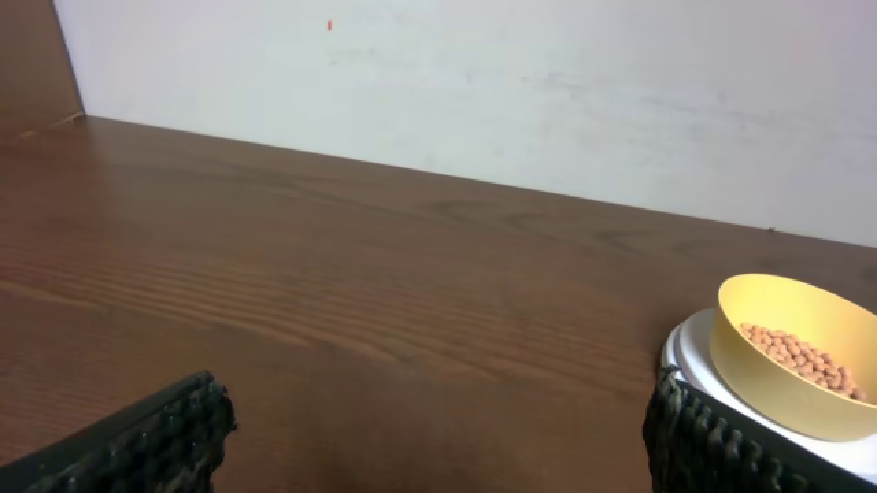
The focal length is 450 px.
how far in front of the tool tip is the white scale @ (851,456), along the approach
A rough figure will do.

11 centimeters

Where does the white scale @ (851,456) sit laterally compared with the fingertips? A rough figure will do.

24 centimeters to the right

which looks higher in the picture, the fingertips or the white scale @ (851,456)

the fingertips

